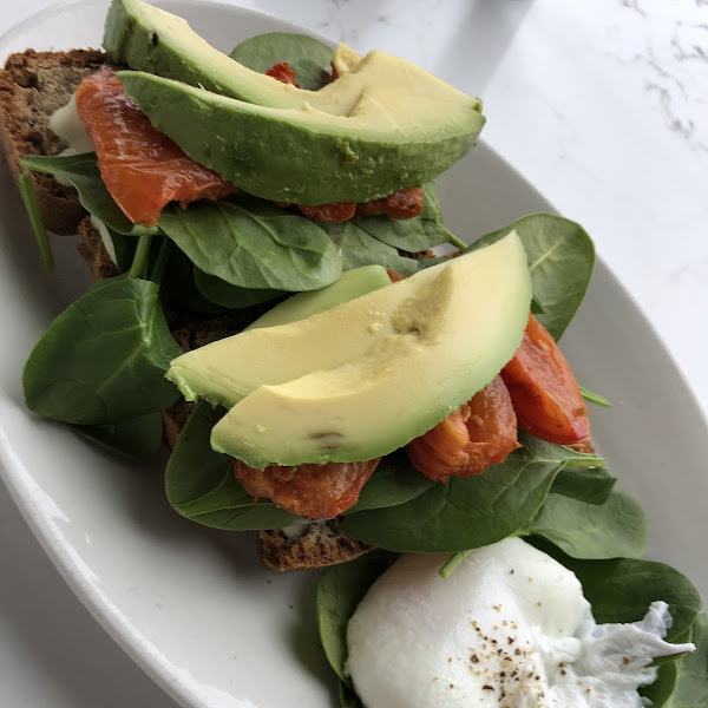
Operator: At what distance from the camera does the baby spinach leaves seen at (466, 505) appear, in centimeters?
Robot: 33.2
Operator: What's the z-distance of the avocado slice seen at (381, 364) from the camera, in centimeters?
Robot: 29.4
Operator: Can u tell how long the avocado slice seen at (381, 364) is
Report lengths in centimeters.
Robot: 8.7
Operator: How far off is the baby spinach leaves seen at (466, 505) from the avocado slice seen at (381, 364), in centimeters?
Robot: 6.0
